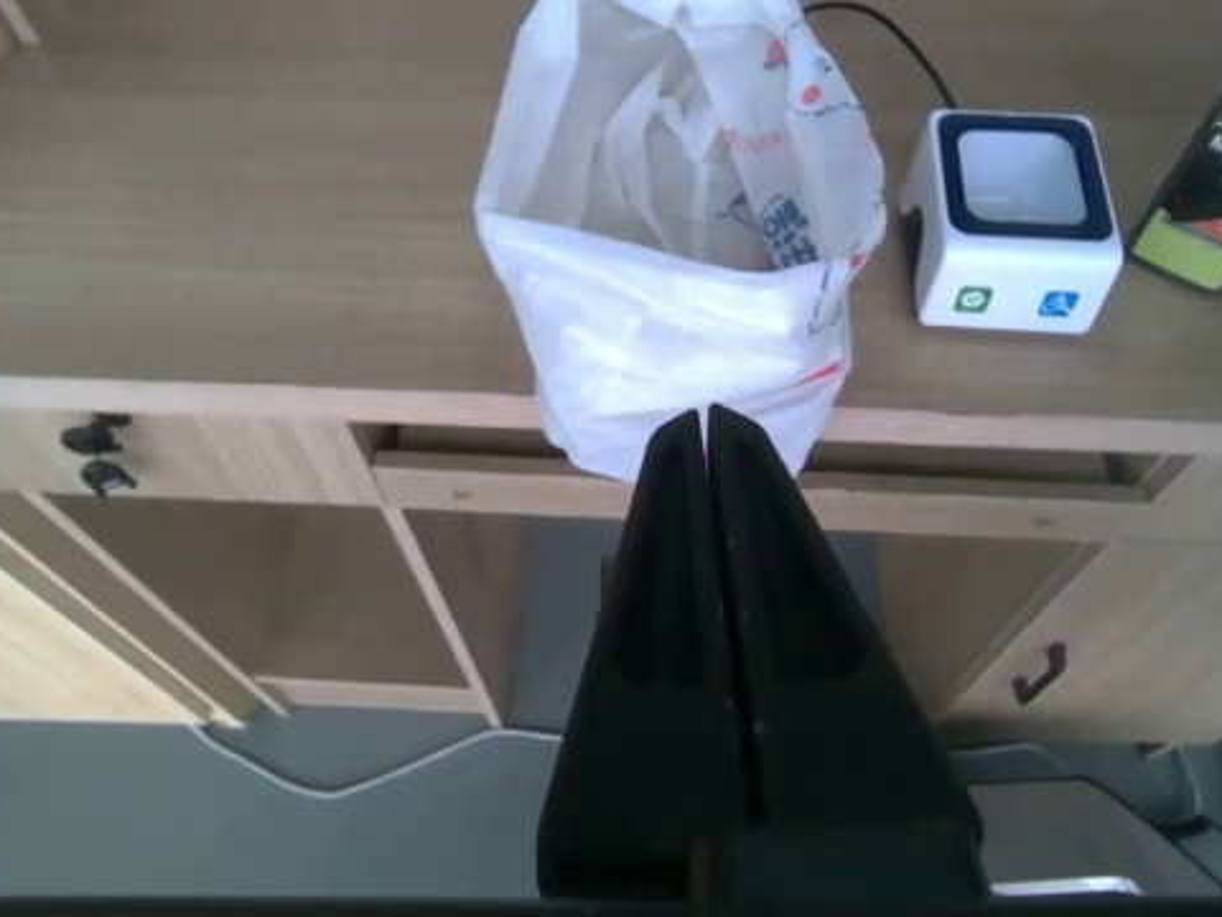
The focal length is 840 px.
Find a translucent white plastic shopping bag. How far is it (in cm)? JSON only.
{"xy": [681, 212], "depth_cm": 53.8}
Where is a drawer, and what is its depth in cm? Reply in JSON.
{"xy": [260, 459], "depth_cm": 55.1}
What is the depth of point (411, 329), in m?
0.487
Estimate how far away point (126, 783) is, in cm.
106.7
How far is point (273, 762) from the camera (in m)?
1.079
